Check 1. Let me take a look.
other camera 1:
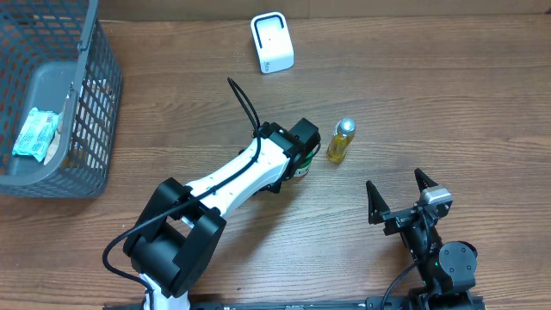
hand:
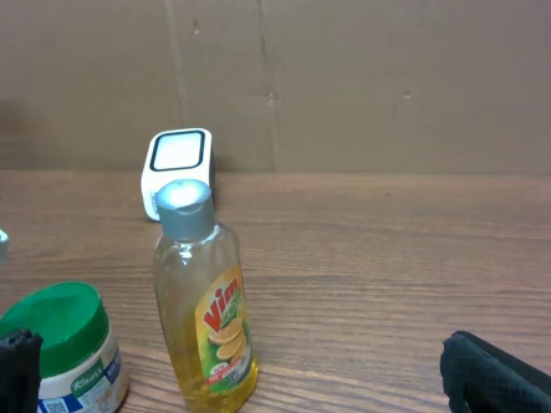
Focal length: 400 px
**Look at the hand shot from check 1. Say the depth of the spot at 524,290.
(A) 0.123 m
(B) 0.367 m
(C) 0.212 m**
B

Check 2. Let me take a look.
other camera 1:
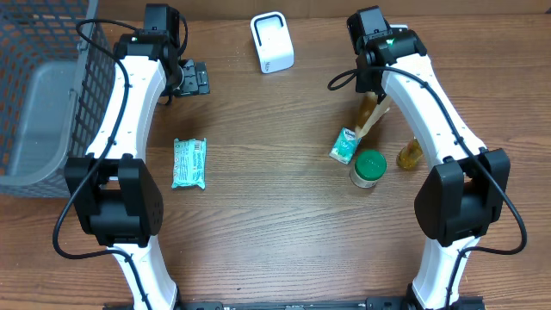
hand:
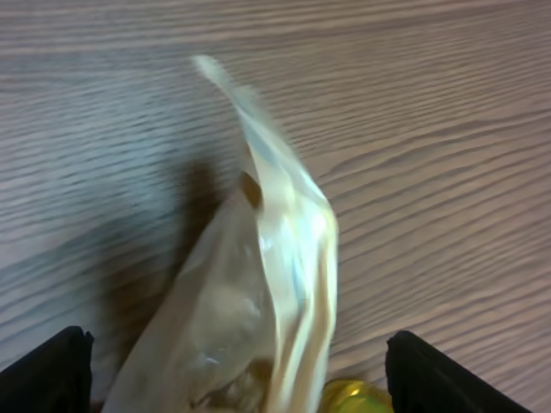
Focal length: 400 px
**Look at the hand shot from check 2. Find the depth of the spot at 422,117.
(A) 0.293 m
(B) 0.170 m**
A

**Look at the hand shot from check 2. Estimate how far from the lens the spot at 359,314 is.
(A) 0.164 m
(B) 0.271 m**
B

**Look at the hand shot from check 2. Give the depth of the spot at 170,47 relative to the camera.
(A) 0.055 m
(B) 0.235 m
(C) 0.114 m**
B

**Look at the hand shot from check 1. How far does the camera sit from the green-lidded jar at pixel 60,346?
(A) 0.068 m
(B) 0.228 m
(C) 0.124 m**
B

